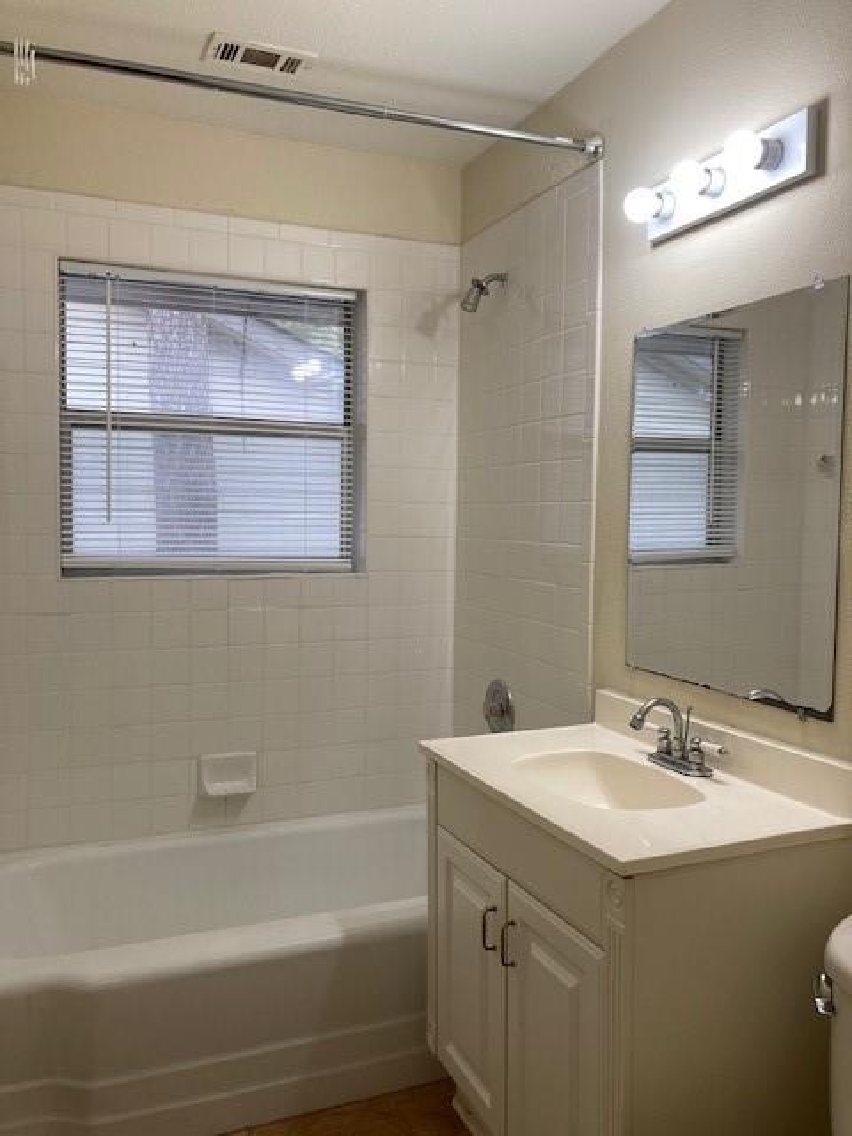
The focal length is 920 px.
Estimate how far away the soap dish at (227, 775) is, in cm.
273.1
